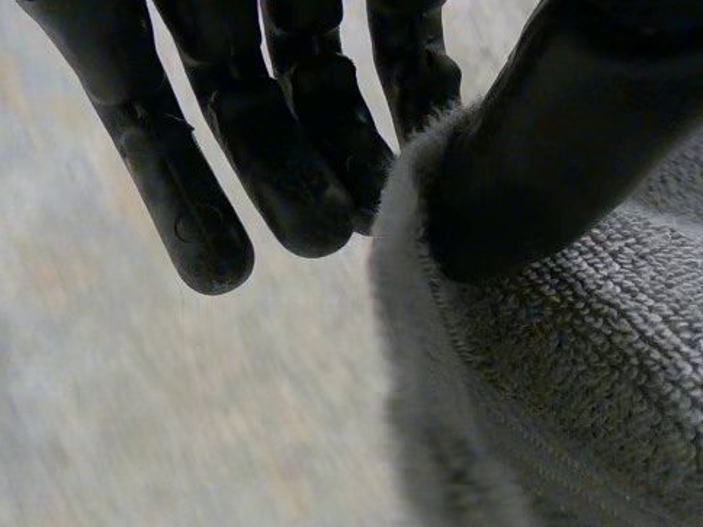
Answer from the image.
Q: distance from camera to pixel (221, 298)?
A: Roughly 51.1 centimetres from the viewpoint.
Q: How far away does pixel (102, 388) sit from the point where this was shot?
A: Approximately 48.3 centimetres.
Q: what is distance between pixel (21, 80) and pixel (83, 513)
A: That's roughly 36.6 centimetres.
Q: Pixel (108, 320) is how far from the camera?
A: Roughly 49.1 centimetres.
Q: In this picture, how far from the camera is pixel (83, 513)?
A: Approximately 46.8 centimetres.
